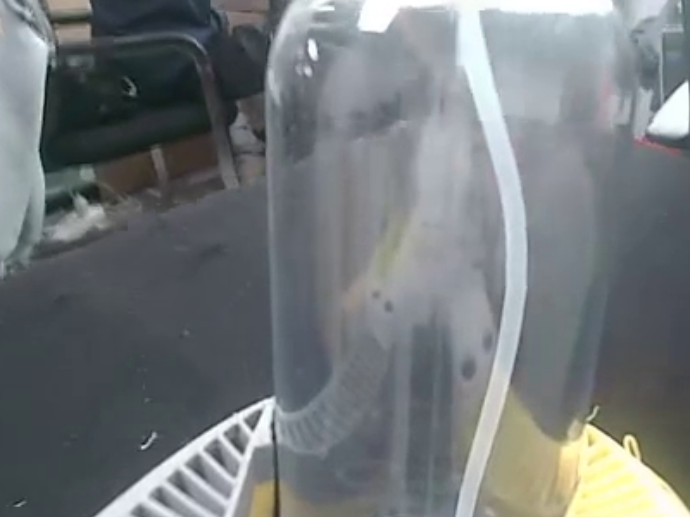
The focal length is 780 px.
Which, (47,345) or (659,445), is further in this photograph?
(47,345)

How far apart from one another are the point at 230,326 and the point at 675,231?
211 millimetres

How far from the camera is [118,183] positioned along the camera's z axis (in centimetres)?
211.2

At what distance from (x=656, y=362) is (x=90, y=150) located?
5.076ft

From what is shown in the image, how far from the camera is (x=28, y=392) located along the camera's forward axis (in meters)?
0.291

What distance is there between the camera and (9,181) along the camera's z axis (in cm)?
140.7

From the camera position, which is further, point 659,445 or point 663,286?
point 663,286

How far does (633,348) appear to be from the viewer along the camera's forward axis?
28.6 cm

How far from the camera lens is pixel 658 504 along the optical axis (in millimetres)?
98

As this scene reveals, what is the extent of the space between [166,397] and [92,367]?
0.128ft

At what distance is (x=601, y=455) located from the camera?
0.359 feet

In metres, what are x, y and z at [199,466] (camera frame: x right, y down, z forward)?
(-0.021, 0.029, 0.111)

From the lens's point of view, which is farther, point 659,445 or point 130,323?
point 130,323

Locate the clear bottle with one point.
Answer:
(440, 271)

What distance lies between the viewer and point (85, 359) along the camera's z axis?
30.8 cm

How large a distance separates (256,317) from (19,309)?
106 mm

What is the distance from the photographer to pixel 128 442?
0.261 meters

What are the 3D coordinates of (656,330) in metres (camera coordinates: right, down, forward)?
(0.119, 0.027, 0.295)
